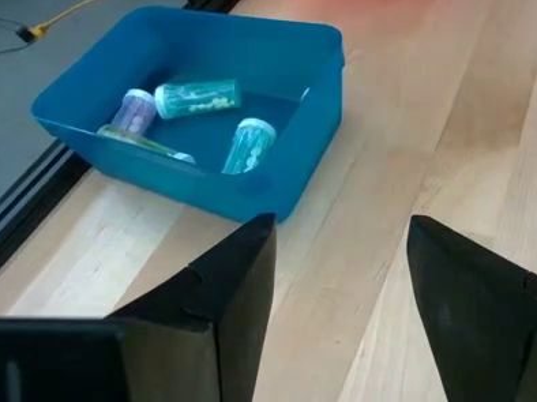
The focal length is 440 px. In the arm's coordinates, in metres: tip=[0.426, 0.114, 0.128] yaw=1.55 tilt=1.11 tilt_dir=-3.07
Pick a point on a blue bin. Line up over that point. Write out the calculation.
Blue bin: at (300, 55)
Spot straight below the gripper: (375, 395)
Offset right in the picture ≈ -0.027 m
Offset up in the picture ≈ 0.205 m
Picture right, in the arm's axes = (cos(yaw), sin(yaw)) = (cos(1.55), sin(1.55)) = (0.021, 1.000)
Picture up, in the arm's axes = (-sin(yaw), cos(yaw)) = (-1.000, 0.021)
Move = offset right × picture right + offset up × picture up = -0.027 × (0.021, 1.000) + 0.205 × (-1.000, 0.021) = (-0.206, -0.023) m
Target = tip + move = (0.426, 0.114) + (-0.206, -0.023) = (0.220, 0.091) m
Distance to move = √((-0.206)² + (-0.023)²) = 0.207 m
Lined up already (within 0.02 m)? 0.207 ≥ 0.02, so no
